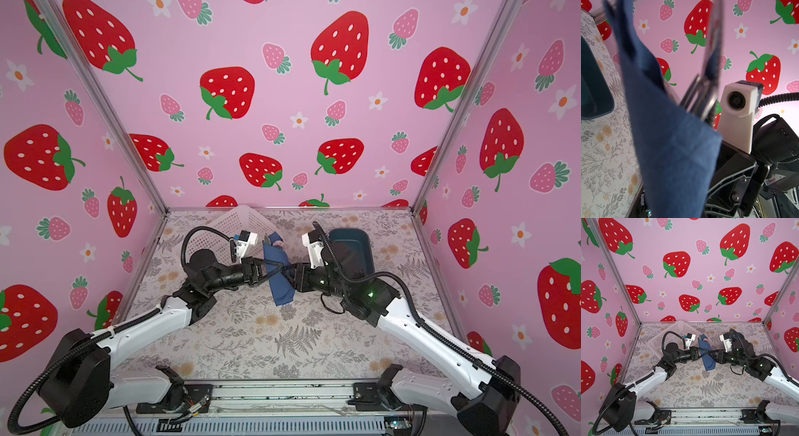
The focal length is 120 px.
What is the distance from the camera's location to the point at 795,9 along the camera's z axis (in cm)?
59.3

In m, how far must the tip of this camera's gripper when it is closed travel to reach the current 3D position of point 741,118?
0.104

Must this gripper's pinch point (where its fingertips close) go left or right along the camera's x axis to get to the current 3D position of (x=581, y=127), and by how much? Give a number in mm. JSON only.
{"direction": "left", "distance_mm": 295}

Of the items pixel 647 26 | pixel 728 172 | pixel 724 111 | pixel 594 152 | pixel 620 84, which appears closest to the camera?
pixel 728 172

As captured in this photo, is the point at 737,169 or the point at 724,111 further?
the point at 724,111

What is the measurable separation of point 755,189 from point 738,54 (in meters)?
0.619

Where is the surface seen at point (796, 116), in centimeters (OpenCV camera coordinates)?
(56.4, 4.1, 69.3)

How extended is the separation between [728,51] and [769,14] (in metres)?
0.217

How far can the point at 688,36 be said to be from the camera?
0.625 m

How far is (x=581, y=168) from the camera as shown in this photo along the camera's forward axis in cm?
27.9

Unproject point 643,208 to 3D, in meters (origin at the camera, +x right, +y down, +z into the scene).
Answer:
(-0.169, 0.339, 0.417)

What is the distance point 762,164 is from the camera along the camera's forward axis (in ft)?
0.478

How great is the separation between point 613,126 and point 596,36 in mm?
403

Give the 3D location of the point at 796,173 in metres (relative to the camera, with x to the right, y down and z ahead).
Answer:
(0.549, 0.314, 0.660)

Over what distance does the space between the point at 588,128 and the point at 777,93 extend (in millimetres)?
826

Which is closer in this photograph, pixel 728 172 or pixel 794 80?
pixel 728 172

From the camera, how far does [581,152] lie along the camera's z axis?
29.1 centimetres

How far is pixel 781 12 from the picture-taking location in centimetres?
59.6

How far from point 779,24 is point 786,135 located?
2.070 ft

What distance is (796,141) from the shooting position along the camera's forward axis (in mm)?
182

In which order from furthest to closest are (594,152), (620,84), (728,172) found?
(620,84), (594,152), (728,172)

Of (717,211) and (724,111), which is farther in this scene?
(724,111)

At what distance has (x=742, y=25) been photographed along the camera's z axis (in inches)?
24.06

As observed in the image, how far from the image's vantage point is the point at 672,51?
2.098 feet

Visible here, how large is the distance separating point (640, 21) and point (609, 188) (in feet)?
2.279

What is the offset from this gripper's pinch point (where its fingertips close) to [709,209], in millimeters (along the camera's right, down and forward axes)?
(26, 35, 23)

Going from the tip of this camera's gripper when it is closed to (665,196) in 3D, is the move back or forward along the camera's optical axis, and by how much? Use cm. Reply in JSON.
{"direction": "back", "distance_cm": 3.7}
